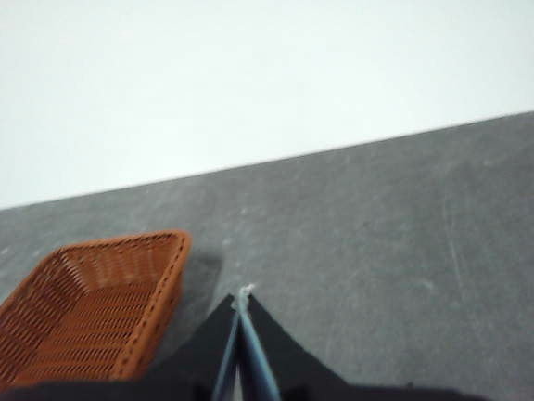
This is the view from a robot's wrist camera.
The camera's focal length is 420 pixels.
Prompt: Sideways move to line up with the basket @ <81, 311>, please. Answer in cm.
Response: Left: 19.5 cm.

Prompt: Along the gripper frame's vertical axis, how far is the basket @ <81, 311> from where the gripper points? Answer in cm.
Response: Down: 20.9 cm.

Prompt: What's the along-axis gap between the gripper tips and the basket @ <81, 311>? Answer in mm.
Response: 313 mm.

